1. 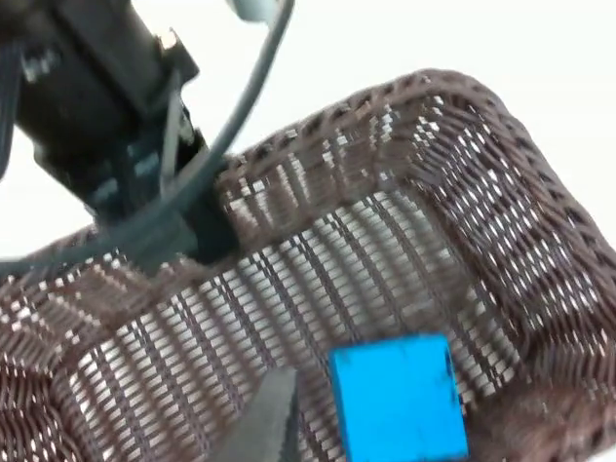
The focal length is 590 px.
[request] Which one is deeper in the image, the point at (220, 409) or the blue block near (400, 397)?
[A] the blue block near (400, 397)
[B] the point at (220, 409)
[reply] B
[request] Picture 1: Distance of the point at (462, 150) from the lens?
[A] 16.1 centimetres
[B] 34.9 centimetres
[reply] B
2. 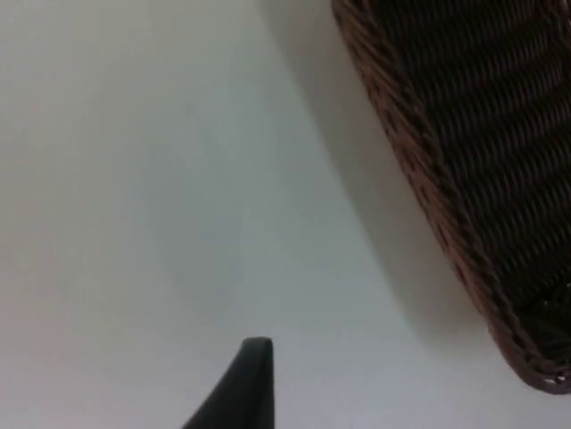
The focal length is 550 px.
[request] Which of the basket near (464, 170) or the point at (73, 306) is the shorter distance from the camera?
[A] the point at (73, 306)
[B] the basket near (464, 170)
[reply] A
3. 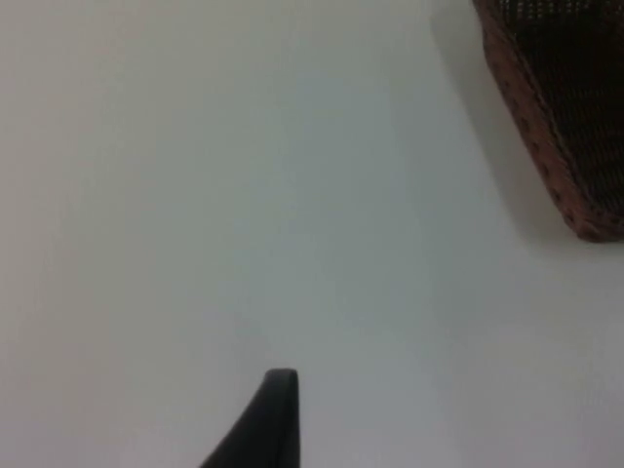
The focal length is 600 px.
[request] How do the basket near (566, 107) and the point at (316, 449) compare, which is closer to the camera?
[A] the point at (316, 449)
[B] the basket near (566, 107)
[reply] A
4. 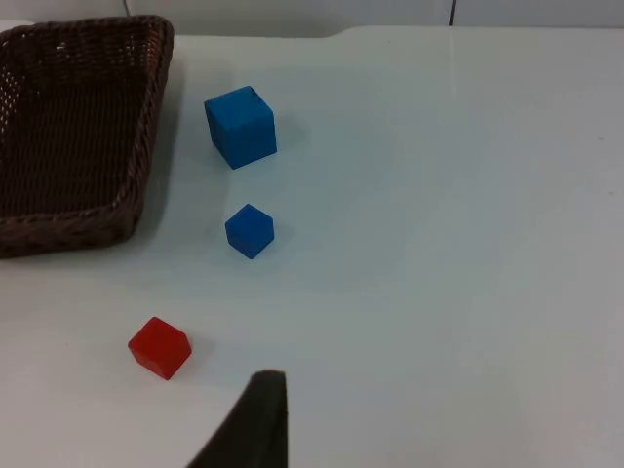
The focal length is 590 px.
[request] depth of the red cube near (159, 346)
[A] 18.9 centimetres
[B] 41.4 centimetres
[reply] B
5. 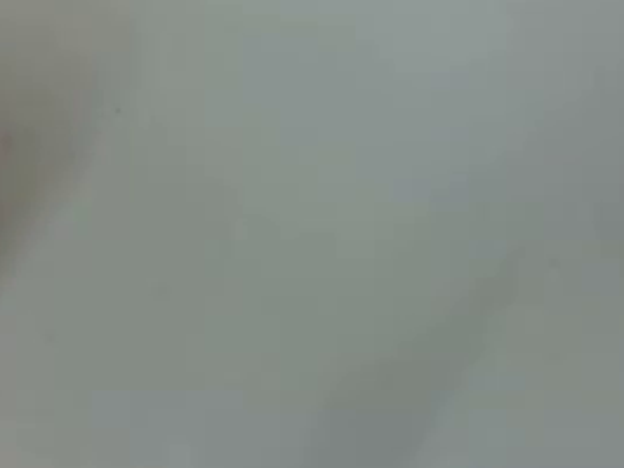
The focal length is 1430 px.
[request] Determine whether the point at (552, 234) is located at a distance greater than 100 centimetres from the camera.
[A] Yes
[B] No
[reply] B
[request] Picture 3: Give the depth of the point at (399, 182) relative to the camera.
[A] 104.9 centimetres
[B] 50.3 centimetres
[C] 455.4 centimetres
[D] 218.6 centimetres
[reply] B
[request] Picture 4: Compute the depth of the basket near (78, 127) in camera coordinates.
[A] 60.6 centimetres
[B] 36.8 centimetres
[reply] A
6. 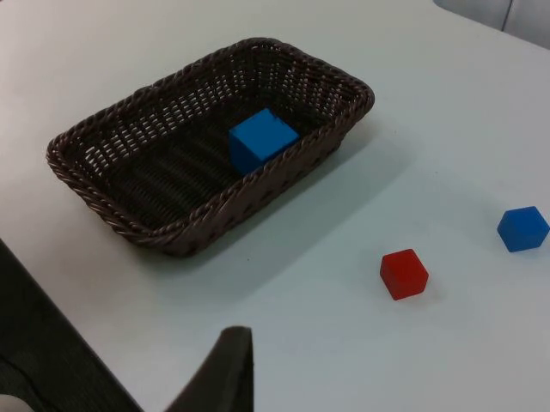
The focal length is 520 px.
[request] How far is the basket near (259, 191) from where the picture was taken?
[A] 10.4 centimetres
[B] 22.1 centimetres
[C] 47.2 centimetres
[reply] C
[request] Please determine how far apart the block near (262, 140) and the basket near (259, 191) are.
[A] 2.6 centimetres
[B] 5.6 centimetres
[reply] B
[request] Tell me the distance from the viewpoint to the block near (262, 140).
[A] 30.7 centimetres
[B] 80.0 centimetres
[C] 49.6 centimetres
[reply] C
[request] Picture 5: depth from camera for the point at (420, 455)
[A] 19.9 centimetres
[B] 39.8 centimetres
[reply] B
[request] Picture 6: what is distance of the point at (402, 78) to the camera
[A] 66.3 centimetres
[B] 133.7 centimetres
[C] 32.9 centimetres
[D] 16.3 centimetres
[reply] A
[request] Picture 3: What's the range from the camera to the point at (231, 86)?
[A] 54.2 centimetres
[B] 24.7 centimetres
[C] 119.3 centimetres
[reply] A
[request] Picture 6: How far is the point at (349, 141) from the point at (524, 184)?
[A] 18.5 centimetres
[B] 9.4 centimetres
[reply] A
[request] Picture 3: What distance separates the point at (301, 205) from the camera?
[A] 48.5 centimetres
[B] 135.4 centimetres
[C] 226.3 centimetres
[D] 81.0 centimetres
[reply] A
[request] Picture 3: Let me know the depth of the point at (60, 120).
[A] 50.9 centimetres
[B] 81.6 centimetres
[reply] A
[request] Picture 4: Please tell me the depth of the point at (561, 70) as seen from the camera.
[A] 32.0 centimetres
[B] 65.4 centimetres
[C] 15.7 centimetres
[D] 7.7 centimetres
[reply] B
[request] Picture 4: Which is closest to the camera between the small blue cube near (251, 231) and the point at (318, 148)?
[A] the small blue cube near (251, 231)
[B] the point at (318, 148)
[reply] A
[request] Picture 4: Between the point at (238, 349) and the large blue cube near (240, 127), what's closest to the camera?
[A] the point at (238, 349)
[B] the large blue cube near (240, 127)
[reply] A
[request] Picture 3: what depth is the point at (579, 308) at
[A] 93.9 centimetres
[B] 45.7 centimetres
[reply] B
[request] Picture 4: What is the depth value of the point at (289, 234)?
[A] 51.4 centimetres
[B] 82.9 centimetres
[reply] A
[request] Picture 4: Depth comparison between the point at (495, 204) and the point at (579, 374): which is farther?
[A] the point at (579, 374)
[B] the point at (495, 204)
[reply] B
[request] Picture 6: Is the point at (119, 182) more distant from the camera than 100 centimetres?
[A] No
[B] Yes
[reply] A
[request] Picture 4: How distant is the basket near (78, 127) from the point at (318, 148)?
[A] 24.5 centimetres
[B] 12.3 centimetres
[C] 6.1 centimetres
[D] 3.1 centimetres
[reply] A
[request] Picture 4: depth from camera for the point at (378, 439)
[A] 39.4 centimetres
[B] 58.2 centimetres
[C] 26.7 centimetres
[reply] A
